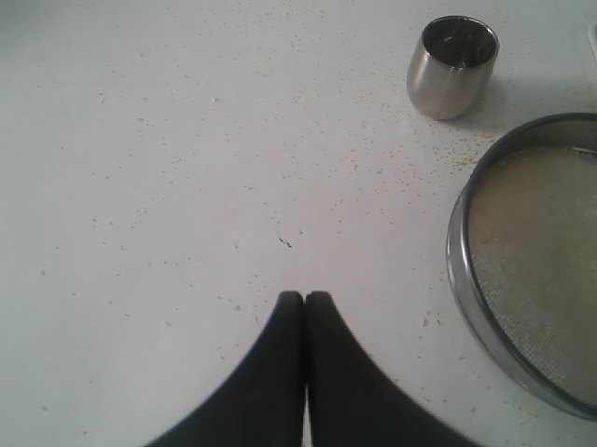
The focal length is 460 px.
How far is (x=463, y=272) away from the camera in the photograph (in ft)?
1.110

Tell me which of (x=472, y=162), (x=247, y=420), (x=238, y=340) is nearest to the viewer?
(x=247, y=420)

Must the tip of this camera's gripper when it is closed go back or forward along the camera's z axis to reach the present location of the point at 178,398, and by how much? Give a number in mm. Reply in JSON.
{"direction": "forward", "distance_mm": 222}

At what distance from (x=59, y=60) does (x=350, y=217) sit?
14.74 inches

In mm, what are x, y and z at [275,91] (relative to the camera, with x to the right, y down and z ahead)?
(-22, -118, 487)

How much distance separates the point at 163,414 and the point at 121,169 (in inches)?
8.95

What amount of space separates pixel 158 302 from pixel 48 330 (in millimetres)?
87

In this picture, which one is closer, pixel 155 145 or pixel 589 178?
pixel 589 178

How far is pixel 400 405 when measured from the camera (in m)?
0.069

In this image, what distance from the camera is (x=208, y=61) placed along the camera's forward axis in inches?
20.10

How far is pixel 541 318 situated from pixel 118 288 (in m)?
0.338

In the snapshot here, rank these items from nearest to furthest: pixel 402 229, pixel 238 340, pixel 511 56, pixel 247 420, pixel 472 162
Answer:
pixel 247 420 < pixel 238 340 < pixel 402 229 < pixel 472 162 < pixel 511 56

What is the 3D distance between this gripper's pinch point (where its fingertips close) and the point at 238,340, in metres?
0.257

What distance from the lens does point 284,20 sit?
0.537 m

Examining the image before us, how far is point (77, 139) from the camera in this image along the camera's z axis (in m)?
0.464

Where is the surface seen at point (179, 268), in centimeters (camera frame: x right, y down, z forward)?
(-10.0, 5.6, 39.1)

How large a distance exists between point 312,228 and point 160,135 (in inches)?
7.26

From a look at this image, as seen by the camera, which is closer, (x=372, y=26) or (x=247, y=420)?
(x=247, y=420)

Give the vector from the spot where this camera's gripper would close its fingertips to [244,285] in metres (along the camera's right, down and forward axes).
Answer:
(-0.045, 0.037, 0.262)

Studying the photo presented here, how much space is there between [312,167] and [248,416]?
0.378 m

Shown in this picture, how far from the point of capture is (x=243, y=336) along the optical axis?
36.1 centimetres

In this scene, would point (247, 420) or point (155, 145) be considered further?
point (155, 145)

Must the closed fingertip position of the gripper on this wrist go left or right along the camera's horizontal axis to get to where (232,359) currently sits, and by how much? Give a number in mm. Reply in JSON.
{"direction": "left", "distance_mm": 51}

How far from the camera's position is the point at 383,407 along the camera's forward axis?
0.069 m

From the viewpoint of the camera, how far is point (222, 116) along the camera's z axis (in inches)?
18.60

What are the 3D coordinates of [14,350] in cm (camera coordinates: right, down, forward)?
(-22.0, 11.6, 36.2)

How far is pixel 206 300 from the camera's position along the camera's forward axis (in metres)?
0.377
